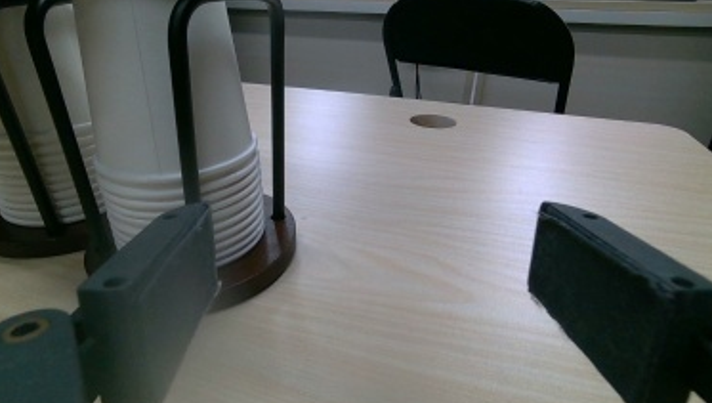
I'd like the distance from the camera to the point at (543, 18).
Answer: Roughly 81.6 centimetres
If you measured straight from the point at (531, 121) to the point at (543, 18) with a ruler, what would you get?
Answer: Roughly 47.8 centimetres
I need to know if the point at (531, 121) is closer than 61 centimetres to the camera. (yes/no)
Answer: Yes
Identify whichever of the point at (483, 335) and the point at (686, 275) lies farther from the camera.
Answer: The point at (483, 335)
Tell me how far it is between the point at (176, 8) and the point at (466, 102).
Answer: Roughly 152.7 centimetres
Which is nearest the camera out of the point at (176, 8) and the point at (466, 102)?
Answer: The point at (176, 8)
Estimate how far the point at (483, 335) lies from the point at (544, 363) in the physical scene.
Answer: Roughly 2.5 centimetres
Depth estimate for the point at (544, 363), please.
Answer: Roughly 16.9 centimetres
